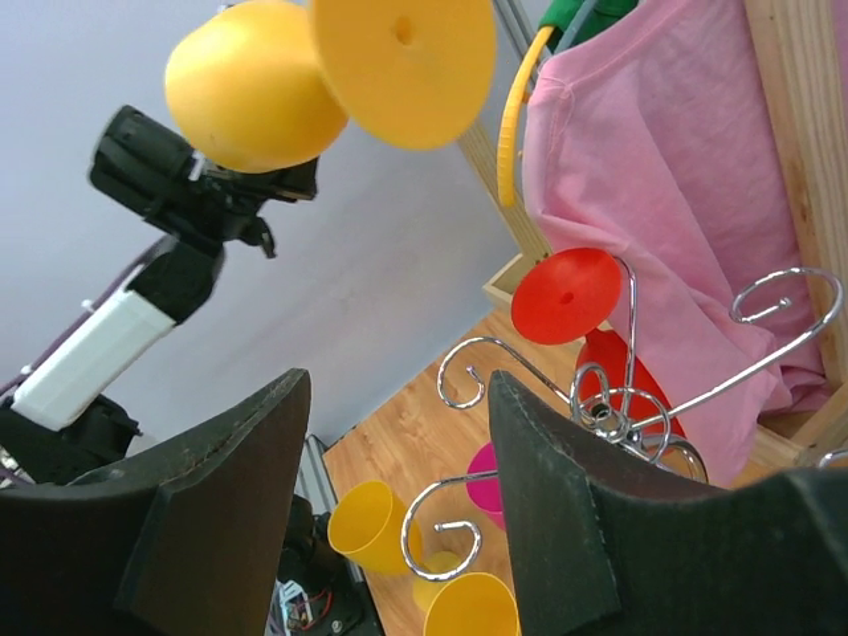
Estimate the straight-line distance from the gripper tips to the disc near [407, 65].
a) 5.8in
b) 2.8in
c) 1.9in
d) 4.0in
d)
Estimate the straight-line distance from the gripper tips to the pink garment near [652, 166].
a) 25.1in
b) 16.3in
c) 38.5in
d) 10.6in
d)
